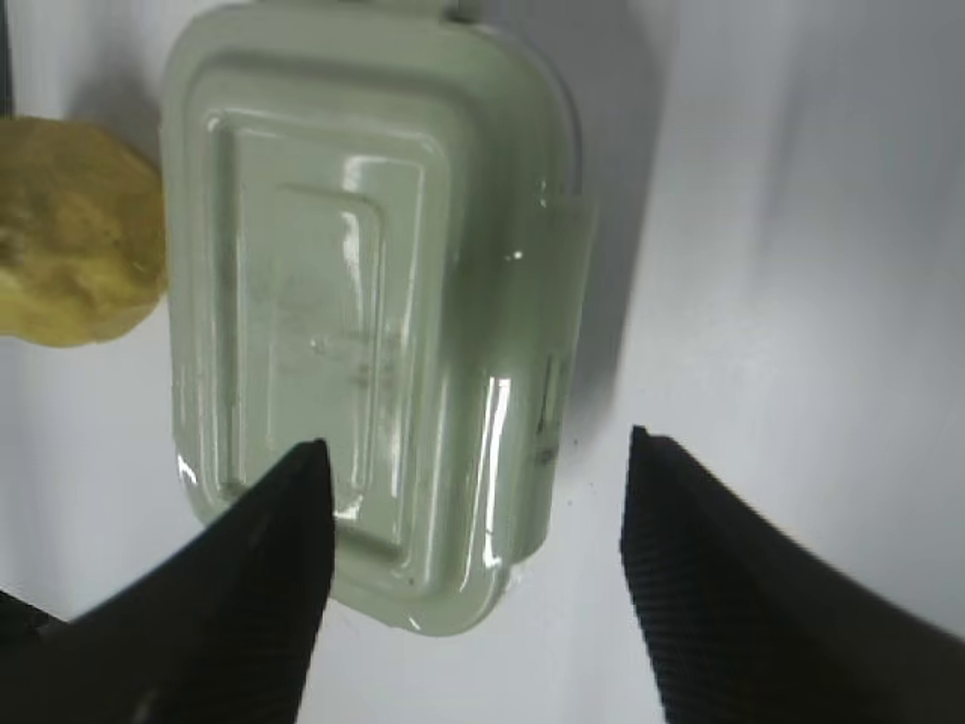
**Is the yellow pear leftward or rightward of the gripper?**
Left

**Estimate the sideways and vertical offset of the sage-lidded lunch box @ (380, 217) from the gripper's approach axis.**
Left by 0.8 inches and up by 1.2 inches

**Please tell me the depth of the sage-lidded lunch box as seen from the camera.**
6.2 inches

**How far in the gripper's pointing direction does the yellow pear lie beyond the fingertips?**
4.8 inches

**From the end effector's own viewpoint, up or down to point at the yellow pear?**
Up

